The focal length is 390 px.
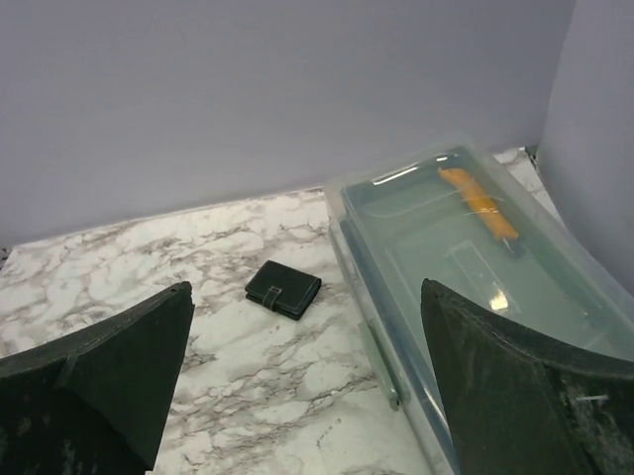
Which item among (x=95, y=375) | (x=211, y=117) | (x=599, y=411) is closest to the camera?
(x=599, y=411)

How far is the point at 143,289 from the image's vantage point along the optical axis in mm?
719

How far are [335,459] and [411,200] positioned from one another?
1.085 ft

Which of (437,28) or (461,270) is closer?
(461,270)

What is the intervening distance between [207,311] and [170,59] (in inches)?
15.63

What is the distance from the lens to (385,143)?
2.327 ft

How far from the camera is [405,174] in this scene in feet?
1.562

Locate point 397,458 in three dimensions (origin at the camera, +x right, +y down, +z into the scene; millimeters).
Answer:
(93, 261, 459)

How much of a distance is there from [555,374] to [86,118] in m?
0.759

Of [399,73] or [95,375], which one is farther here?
[399,73]

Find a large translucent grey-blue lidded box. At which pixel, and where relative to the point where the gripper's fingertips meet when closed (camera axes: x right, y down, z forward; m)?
(475, 257), offset (0.165, -0.002, 0.245)

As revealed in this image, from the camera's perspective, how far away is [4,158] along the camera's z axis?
704mm

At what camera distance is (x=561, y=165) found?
0.652 meters

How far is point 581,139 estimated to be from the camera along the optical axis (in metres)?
0.580

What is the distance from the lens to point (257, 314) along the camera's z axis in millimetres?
625

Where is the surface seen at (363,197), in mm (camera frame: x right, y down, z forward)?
(52, -52, 468)

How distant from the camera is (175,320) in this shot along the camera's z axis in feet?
0.431

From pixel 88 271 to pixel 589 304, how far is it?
0.826 meters
